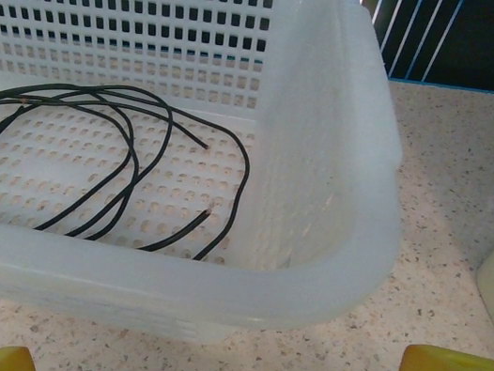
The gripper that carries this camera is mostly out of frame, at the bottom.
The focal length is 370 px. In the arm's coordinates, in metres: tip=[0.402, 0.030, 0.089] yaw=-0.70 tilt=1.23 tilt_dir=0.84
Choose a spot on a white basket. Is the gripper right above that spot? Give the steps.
White basket: at (287, 72)
Where the gripper would land: (216, 365)
Error right in the picture ≈ 0.054 m
Error up in the picture ≈ 0.221 m
Picture right, in the arm's axes = (cos(yaw), sin(yaw)) = (cos(-0.70), sin(-0.70)) = (0.765, -0.644)
Picture up, in the arm's axes = (-sin(yaw), cos(yaw)) = (0.644, 0.765)
Move = error right * picture right + error up * picture up = 0.054 * (0.765, -0.644) + 0.221 * (0.644, 0.765) = (0.184, 0.134) m
Target = tip + move = (0.402, 0.030) + (0.184, 0.134) = (0.586, 0.164) m
Length of the move = sqrt(0.184^2 + 0.134^2) = 0.228 m
Lined up (within 0.02 m)? 0.228 >= 0.02, so no
